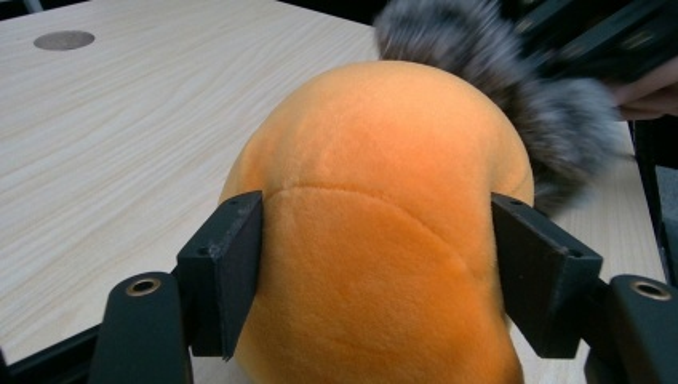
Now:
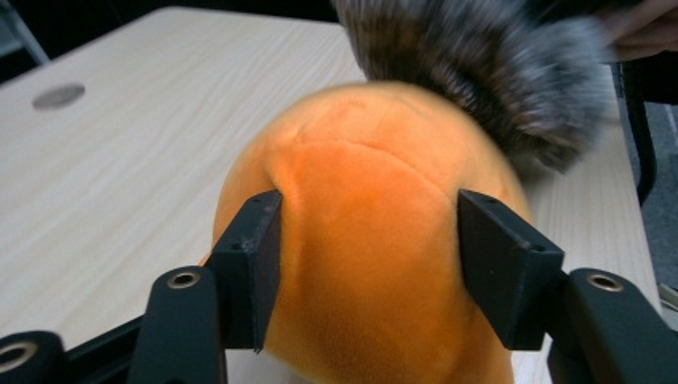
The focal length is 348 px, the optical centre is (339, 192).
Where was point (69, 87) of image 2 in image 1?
[78, 33]
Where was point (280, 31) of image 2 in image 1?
[306, 19]
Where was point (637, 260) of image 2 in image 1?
hidden
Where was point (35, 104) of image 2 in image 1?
[38, 44]
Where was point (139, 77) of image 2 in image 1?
[155, 36]
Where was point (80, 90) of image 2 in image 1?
[90, 38]
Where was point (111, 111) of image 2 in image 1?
[121, 63]
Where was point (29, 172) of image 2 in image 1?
[23, 107]
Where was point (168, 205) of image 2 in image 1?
[175, 164]
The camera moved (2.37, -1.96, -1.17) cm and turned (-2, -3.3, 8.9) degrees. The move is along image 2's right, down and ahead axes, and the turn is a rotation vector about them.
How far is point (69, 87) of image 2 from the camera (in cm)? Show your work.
Same point in image 1: (78, 33)
Lens distortion: small
Without the rotation = (78, 33) rotated by (2, 3.3, -8.9) degrees = (83, 65)
Shift in y = 65 − 87 = -22 px
Pixels from centre = 65 − 192 = -127 px
Depth = (focal length × move down − pixels from centre × move ahead) / shift = (348 × (-1.96) − (-127) × (-1.17)) / (-22) = (-682.08 − 148.59) / (-22) = -830.67 / (-22) = 37.8 cm
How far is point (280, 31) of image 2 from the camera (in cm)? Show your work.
Same point in image 1: (306, 19)
Lens distortion: small
Without the rotation = (306, 19) rotated by (2, 3.3, -8.9) degrees = (298, 11)
Shift in y = 11 − 31 = -20 px
Pixels from centre = 11 − 192 = -181 px
Depth = (focal length × move down − pixels from centre × move ahead) / shift = (348 × (-1.96) − (-181) × (-1.17)) / (-20) = (-682.08 − 211.77) / (-20) = -893.85 / (-20) = 44.7 cm
